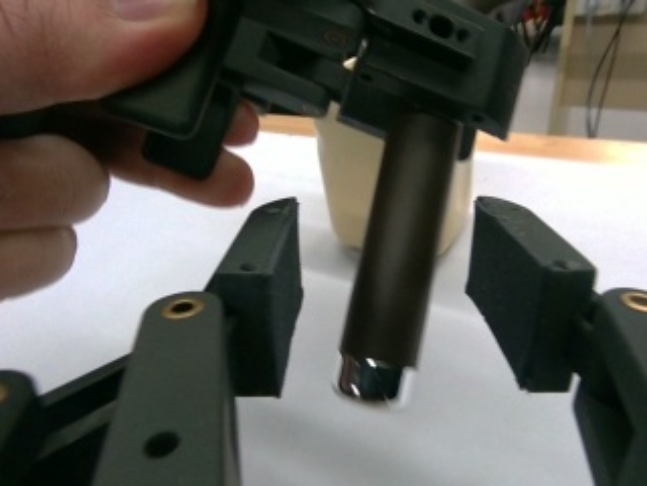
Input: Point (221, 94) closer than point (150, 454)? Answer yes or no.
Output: no
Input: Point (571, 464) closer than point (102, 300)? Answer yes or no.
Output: yes
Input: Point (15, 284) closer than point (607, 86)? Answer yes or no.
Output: yes
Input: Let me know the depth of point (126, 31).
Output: 75 mm
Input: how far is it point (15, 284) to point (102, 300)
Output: 231 mm
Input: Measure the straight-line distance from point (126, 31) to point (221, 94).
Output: 32 mm
